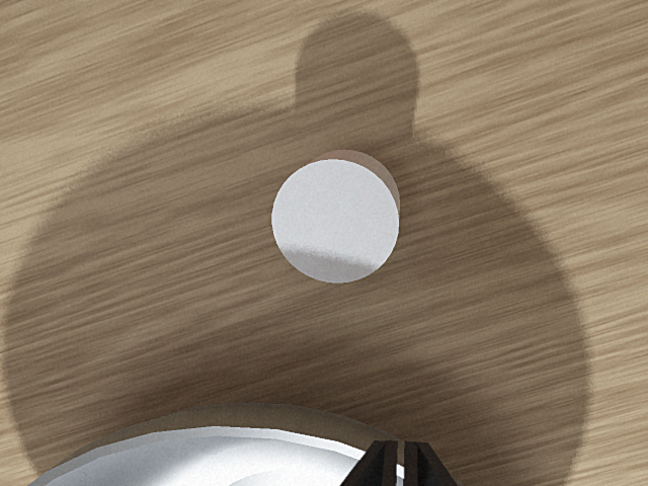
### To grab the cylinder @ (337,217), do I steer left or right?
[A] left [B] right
A

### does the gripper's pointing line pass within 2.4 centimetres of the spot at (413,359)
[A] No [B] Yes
A

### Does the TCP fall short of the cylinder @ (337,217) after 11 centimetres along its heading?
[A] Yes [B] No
B

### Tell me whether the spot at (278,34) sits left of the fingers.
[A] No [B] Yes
B

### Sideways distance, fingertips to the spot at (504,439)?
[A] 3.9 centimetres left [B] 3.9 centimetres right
B

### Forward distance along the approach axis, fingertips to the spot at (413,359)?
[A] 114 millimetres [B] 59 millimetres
A

